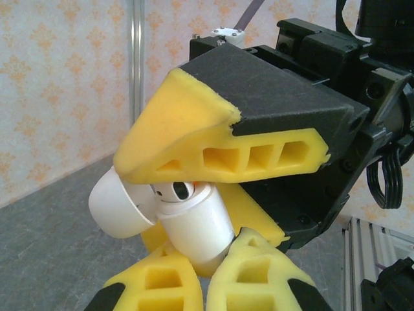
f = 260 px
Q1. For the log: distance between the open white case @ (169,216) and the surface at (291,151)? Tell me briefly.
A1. I'd say 42 mm.

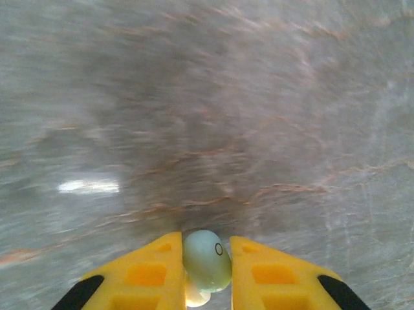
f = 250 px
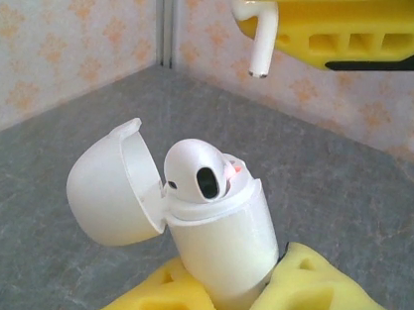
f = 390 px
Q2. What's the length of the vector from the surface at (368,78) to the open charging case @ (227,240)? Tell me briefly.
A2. It comes to 686 mm.

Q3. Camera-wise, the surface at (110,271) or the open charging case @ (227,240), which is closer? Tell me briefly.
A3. The open charging case @ (227,240), I think.

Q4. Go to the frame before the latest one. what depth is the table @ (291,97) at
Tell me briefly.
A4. About 82 mm from the camera.

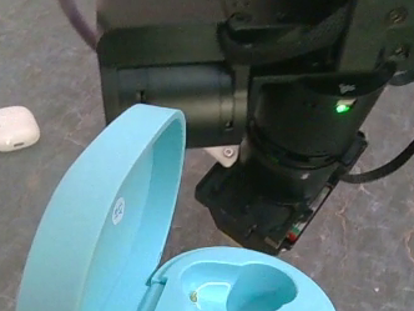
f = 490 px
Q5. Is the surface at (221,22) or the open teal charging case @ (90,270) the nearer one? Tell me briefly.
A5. The open teal charging case @ (90,270) is closer to the camera.

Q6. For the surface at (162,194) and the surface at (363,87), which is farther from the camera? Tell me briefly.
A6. The surface at (363,87) lies farther out.

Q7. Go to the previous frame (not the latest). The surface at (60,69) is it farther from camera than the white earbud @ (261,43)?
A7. yes

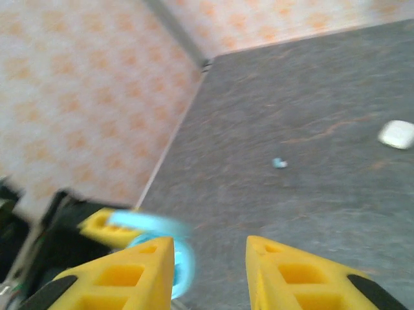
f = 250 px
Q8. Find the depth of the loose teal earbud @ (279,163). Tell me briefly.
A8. The depth is 519 mm.

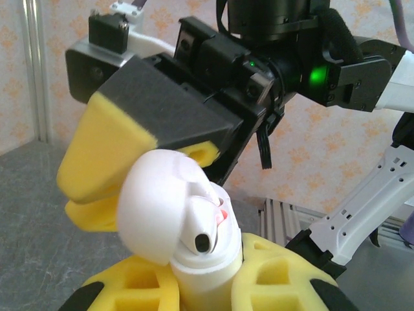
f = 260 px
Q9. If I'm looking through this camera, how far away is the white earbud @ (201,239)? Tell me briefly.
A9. Its depth is about 62 mm.

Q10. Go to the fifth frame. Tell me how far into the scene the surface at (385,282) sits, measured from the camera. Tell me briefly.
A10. I'd estimate 345 mm.

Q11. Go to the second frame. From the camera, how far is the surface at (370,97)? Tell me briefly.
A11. Somewhere near 85 mm.

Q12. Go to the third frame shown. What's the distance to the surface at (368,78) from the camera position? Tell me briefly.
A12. Its depth is about 676 mm.

